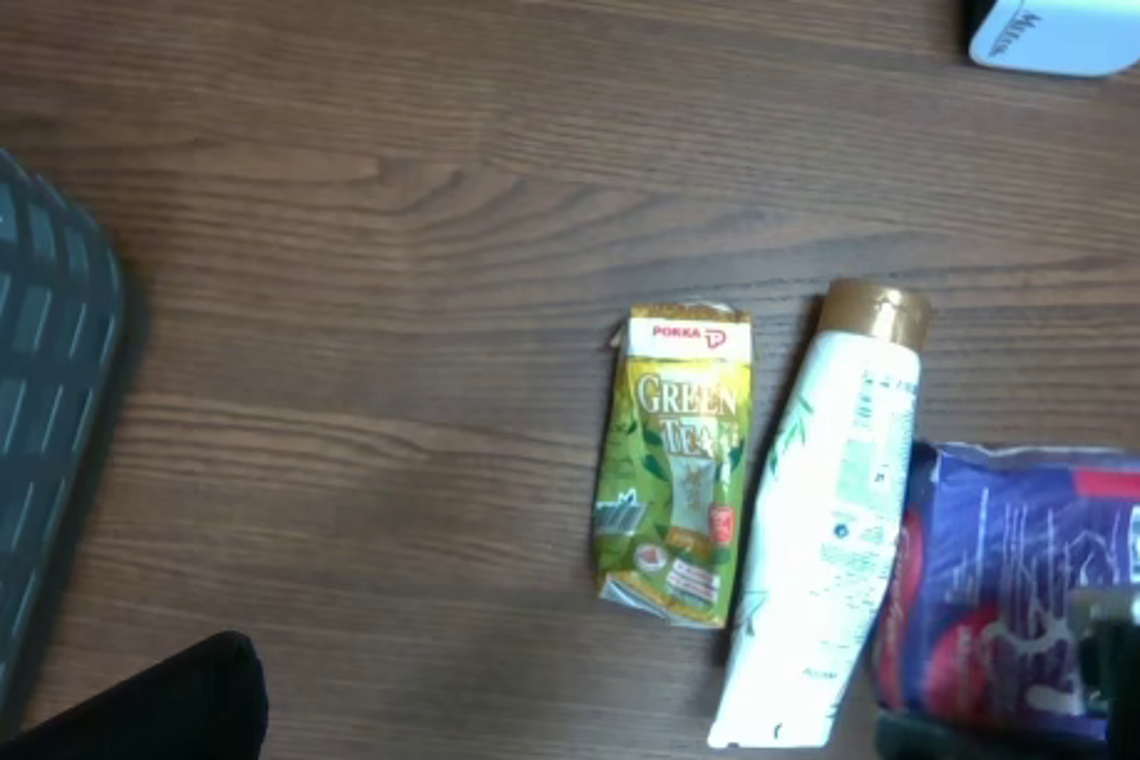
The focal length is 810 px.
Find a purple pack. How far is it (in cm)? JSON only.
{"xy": [1031, 520], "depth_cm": 33.6}
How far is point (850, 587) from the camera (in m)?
0.347
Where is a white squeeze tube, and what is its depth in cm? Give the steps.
Pixel: (828, 507)
Edges: (781, 747), (873, 284)
Size in pixels = sqrt((873 - 781)**2 + (747 - 284)**2) = 472 px
True size ~ 20.5 cm
Distance = focal length * true size / size in pixels = 810 * 20.5 / 472 = 35.2 cm
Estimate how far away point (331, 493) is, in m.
0.368
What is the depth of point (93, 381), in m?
0.315
